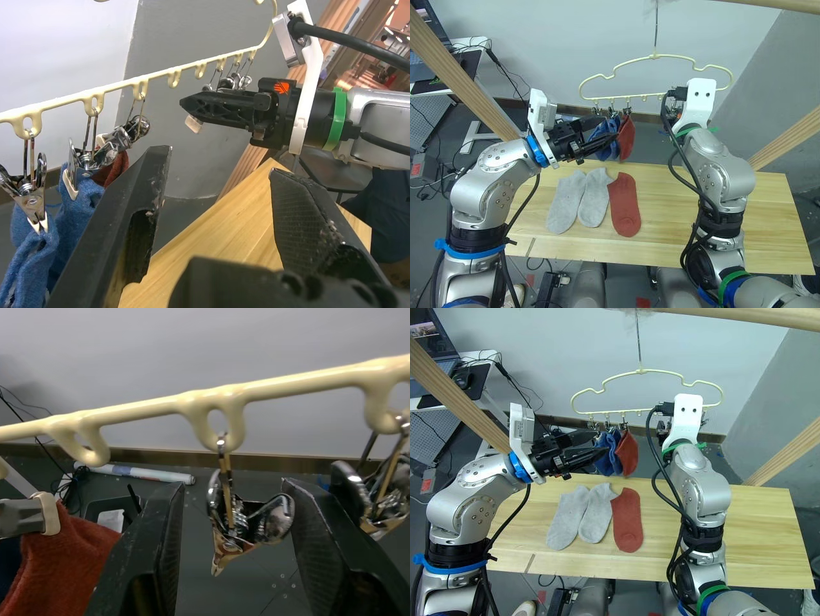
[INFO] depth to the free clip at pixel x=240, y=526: 9 cm.
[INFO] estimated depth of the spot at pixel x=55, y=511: 15 cm.
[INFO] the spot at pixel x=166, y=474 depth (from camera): 108 cm.
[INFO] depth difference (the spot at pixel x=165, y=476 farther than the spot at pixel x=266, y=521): 98 cm.
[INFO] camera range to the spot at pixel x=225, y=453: 8 cm.
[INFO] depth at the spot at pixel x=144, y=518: 7 cm.
